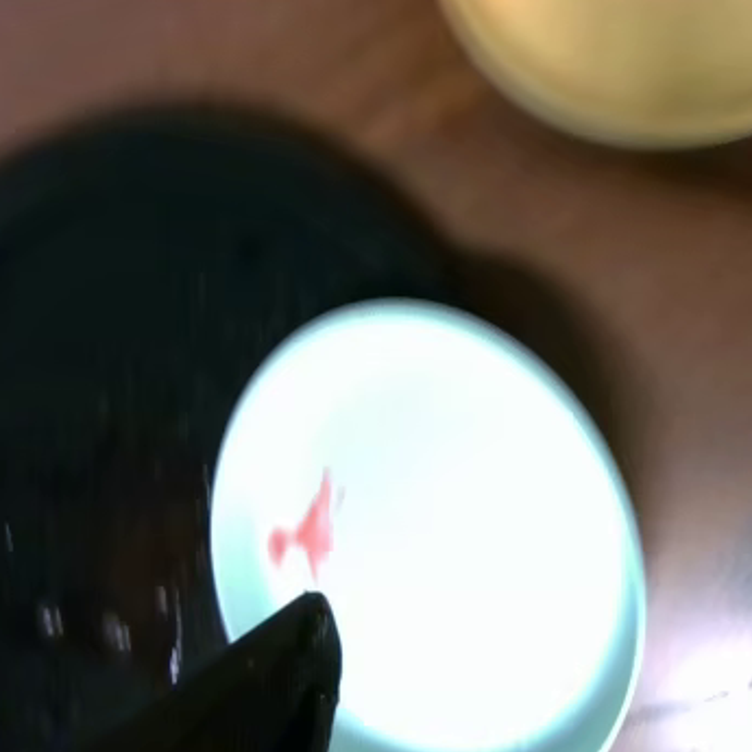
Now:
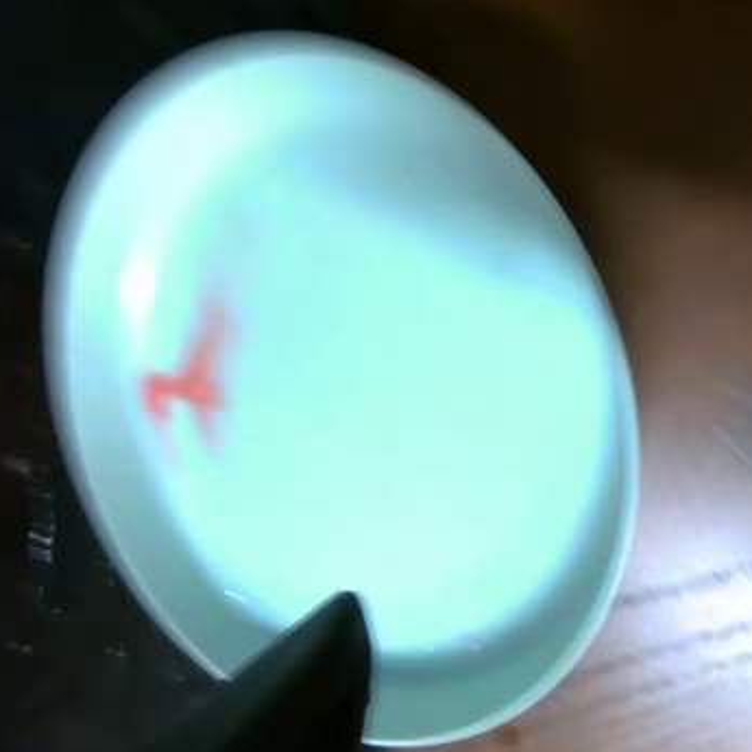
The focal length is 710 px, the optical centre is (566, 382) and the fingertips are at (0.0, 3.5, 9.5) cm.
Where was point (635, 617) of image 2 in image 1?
[654, 728]
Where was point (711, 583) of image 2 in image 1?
[715, 699]
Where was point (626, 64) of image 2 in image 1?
[634, 310]
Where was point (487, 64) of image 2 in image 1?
[531, 312]
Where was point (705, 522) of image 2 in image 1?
[707, 648]
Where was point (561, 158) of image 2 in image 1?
[587, 376]
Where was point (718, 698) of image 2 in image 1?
out of view
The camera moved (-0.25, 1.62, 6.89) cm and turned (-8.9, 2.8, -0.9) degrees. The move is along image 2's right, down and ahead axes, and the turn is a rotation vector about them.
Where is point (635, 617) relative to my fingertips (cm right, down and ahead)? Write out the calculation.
Match in image 1: (654, 728)
Lens distortion: small, but there's too little parallax to triangulate reliably
Depth by eye ≈ 22.2 cm
Right of the camera = (x - centre x) · depth / focal length = (635 - 566) · 22.2 / 710 = 2.2 cm
Down from the camera = (y - centre y) · depth / focal length = (617 - 382) · 22.2 / 710 = 7.3 cm
From the fingertips = (right, down, depth) - fingertips = (2.2, 7.3, 22.2) - (0.0, 3.5, 9.5) = (2.2, 3.8, 12.7) cm
Between the fingers? no
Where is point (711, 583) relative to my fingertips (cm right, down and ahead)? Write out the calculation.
Match in image 1: (715, 699)
Lens distortion: small
Without the rotation = (715, 699) rotated by (8.9, -2.8, 0.9) degrees = (668, 574)
Parallax in x = 668 - 711 = -43 px
Pixels from centre = 668 - 566 = 102 px
Depth = (focal length · move right - pixels from centre · move ahead) / parallax = (710 · (-0.25) - 102 · 6.89) / (-43) = (-177.5 - 702.78) / (-43) = -880.28 / (-43) = 20.5 cm
Right of the camera = (x - centre x) · depth / focal length = (711 - 566) · 20.5 / 710 = 4.2 cm
Down from the camera = (y - centre y) · depth / focal length = (583 - 382) · 20.5 / 710 = 5.8 cm
From the fingertips = (right, down, depth) - fingertips = (4.2, 5.8, 20.5) - (0.0, 3.5, 9.5) = (4.2, 2.3, 11.0) cm
Between the fingers? no
